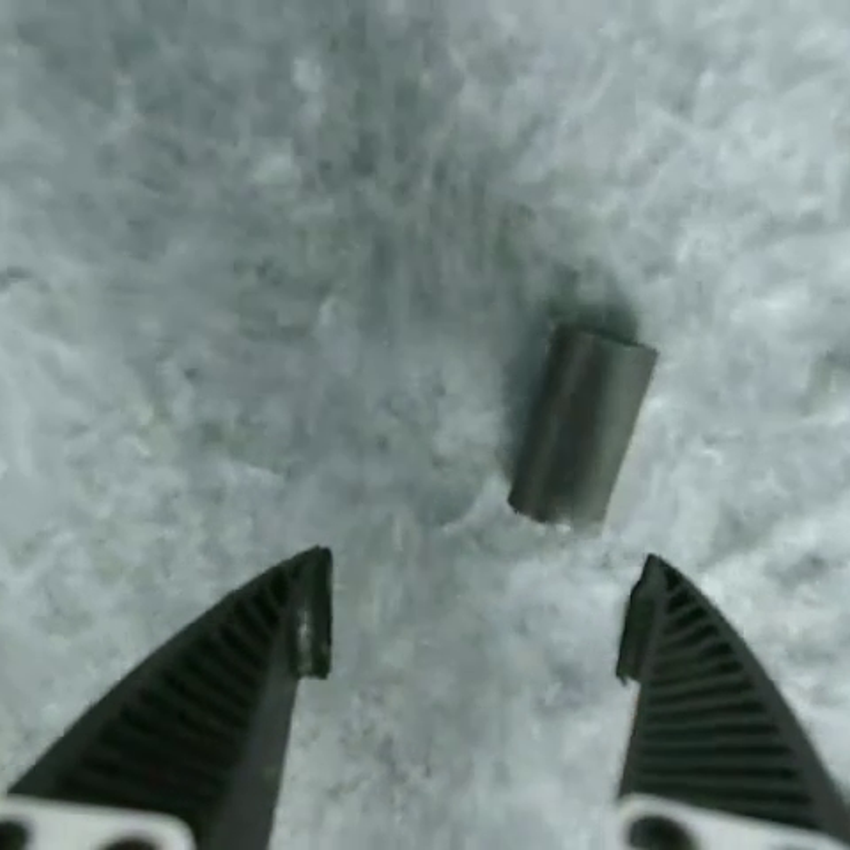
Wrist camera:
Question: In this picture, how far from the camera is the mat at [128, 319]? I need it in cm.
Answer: ~15.1 cm

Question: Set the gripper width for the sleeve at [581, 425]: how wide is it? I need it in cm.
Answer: ~1.8 cm

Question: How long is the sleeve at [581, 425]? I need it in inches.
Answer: ~1.3 in

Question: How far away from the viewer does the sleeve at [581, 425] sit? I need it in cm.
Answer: ~13.6 cm

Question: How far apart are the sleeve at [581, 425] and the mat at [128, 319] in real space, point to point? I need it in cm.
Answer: ~8.6 cm

